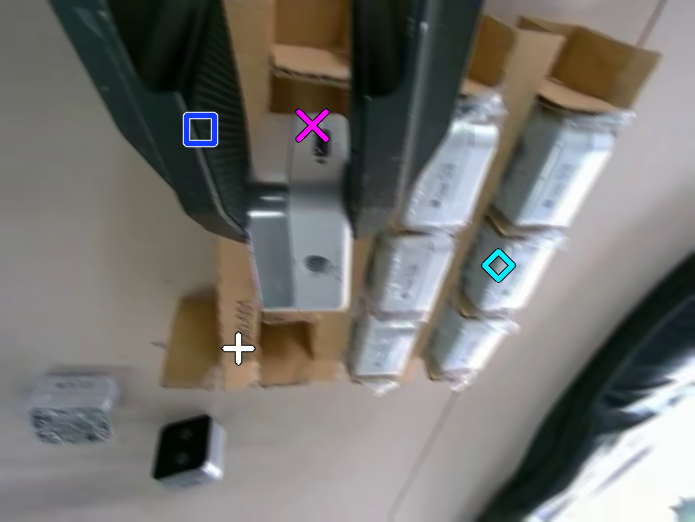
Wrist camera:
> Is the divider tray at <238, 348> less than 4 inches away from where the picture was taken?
Nope
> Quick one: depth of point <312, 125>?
~4.0 inches
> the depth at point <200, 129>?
~2.5 inches
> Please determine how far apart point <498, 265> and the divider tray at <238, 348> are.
~4.8 inches
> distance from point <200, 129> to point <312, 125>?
~1.7 inches
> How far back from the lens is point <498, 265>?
~6.8 inches
